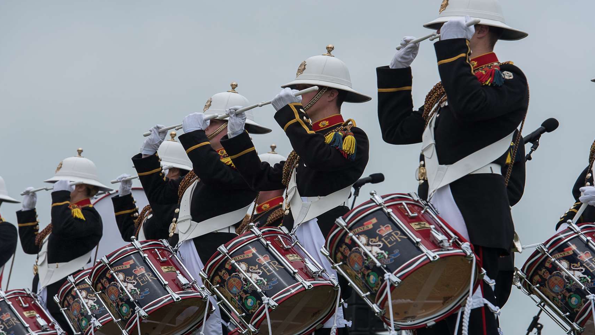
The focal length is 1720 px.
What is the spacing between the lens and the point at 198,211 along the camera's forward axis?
1225 centimetres

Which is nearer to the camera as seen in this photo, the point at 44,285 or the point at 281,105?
the point at 281,105

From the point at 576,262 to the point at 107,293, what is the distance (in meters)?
3.72

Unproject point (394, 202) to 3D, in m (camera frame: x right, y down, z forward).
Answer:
(0.46, 0.17, 8.18)

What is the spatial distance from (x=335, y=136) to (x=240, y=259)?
1015 millimetres

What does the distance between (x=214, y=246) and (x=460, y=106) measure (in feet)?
14.2

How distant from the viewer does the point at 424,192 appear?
9.10 meters

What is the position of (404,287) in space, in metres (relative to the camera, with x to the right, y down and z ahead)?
(0.50, 0.56, 8.08)

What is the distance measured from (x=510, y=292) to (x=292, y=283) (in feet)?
3.96

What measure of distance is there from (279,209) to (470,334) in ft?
22.5

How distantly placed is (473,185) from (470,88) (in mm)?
552

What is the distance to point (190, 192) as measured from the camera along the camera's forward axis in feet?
41.7

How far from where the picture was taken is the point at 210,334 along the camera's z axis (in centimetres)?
1175

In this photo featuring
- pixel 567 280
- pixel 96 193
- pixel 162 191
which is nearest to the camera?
pixel 567 280

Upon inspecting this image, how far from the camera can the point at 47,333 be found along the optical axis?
14103 millimetres

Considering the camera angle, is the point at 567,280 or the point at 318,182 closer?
the point at 567,280

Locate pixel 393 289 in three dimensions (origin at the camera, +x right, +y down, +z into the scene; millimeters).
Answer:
(442, 561, 7922)

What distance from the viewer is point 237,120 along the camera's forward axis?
38.7ft

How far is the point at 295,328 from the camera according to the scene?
10.2 m

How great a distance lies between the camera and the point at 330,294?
32.8ft

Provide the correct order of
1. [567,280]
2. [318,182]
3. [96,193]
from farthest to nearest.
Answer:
[96,193]
[318,182]
[567,280]

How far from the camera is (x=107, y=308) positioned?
38.2 ft
